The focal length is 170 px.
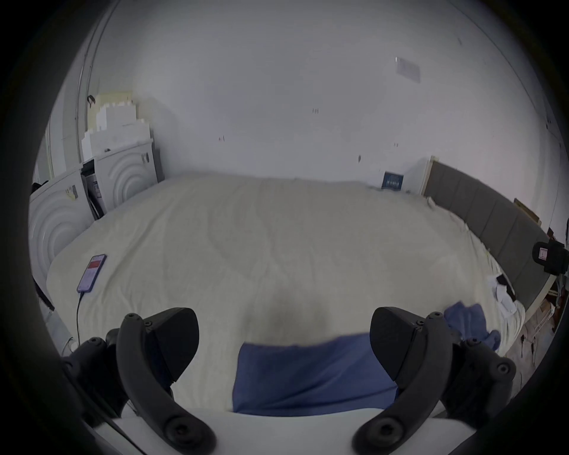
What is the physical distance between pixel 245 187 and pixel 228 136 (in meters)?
0.509

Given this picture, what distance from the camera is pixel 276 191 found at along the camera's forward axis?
2.736 feet

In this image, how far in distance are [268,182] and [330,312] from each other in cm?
80.8

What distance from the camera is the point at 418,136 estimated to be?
0.875 metres

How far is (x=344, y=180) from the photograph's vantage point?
1140 mm

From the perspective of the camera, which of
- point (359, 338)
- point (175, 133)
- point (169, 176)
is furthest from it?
point (169, 176)

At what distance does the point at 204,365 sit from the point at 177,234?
0.414 meters

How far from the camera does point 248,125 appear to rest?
38.89 inches

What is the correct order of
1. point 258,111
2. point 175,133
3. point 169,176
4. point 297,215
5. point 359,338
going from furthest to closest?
point 169,176 > point 175,133 > point 258,111 > point 297,215 > point 359,338

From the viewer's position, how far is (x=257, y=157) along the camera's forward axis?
1.106m

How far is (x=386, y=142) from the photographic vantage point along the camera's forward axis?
0.951m

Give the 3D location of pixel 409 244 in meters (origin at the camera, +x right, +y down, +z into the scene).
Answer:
(0.442, 0.059, 0.493)

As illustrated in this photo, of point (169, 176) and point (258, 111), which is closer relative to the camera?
point (258, 111)

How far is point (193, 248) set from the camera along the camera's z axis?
0.436 m

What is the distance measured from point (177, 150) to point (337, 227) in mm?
1335

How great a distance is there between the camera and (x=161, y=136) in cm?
102.2

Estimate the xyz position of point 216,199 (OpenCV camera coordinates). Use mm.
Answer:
(-315, -132, 721)

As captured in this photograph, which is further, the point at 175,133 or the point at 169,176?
the point at 169,176

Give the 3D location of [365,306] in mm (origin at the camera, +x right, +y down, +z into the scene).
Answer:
(176, 171, 315)

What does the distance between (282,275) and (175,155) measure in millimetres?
1358

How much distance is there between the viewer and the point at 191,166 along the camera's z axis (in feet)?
3.823

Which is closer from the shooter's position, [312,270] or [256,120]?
[312,270]

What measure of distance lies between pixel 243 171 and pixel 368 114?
0.982 metres
